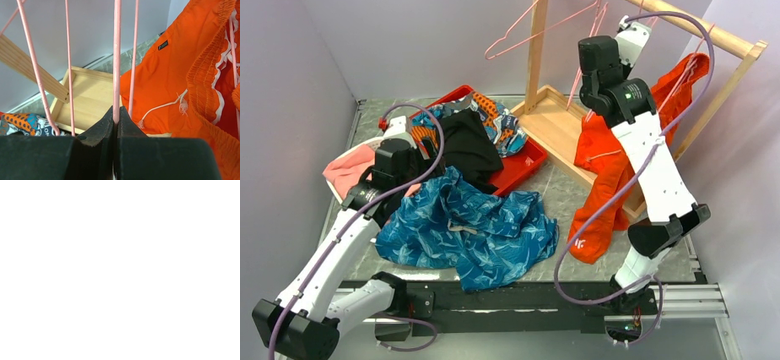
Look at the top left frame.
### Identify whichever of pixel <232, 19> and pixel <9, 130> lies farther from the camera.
pixel <9, 130>

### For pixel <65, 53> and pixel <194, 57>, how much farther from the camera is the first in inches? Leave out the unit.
9.5

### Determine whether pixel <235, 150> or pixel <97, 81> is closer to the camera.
pixel <235, 150>

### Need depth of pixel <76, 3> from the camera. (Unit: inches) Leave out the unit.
17.2

